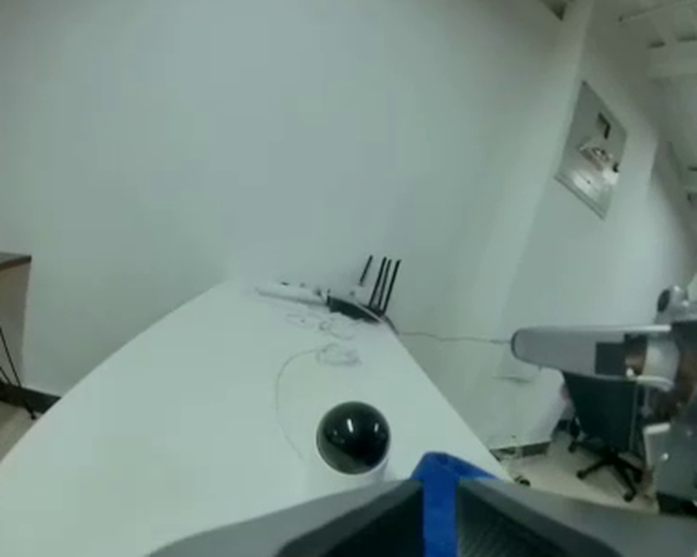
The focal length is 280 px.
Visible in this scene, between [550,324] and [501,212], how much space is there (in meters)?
0.608

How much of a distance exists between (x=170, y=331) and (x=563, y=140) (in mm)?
1505

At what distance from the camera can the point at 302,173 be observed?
3.476 ft

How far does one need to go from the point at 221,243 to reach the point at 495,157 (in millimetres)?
1180

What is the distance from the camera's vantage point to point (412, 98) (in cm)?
105.4

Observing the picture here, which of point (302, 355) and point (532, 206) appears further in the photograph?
point (532, 206)

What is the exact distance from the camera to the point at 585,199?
1025mm

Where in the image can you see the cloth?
(449, 478)

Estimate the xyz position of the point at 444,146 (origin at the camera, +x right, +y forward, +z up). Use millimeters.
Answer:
(368, 1102, 570)

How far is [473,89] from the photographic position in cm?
106.7

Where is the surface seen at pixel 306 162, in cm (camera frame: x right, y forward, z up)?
(-16.4, 105.4, 42.6)

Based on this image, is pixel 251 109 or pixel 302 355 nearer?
pixel 302 355

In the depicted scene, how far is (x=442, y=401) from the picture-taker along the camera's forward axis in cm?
46.1

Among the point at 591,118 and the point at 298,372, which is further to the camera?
the point at 591,118

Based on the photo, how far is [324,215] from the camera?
1.099 m

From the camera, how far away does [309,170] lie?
3.480ft

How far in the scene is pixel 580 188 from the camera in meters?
1.009

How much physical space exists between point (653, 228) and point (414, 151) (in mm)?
2165
